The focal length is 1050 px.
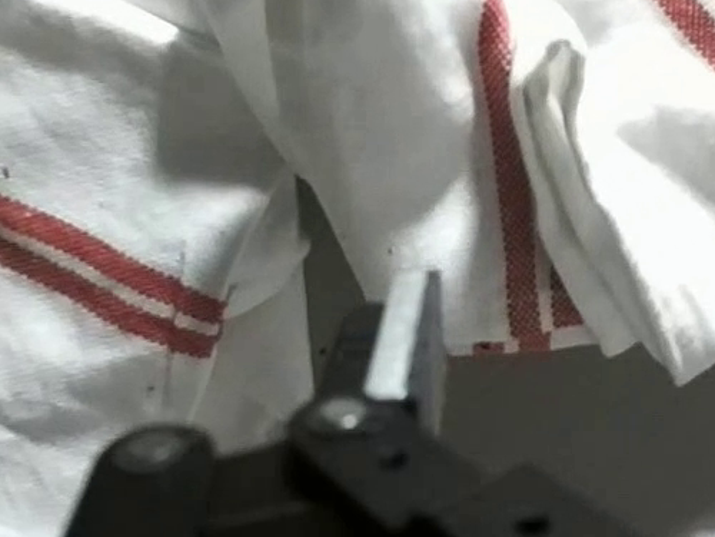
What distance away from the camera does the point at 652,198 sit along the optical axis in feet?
0.963

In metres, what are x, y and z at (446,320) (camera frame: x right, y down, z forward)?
(0.025, 0.014, 0.296)

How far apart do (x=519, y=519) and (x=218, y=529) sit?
3.0 centimetres

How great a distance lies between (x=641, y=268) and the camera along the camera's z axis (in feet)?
0.914

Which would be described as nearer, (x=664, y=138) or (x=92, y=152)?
(x=664, y=138)

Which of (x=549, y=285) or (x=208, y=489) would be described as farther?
(x=549, y=285)

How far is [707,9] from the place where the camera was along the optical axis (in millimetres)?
282

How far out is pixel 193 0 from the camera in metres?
0.321

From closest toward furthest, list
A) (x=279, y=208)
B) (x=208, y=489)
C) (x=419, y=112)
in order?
(x=208, y=489) < (x=419, y=112) < (x=279, y=208)

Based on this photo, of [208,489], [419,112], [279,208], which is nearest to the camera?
[208,489]

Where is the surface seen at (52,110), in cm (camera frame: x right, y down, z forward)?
(-9.1, -4.8, 33.4)

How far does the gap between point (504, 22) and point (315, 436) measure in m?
0.172

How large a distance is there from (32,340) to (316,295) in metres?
0.090

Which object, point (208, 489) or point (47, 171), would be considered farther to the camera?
point (47, 171)

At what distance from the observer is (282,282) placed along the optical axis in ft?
1.130

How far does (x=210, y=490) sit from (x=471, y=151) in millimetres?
182

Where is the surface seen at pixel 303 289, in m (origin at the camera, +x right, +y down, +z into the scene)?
(-0.017, 0.007, 0.353)

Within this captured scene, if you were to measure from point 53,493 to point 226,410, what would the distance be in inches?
2.50

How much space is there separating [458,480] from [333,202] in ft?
0.634

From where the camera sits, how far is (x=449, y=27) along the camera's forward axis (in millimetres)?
258

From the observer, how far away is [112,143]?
33.7cm

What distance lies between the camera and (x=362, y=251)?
293mm

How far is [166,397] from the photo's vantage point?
14.05 inches
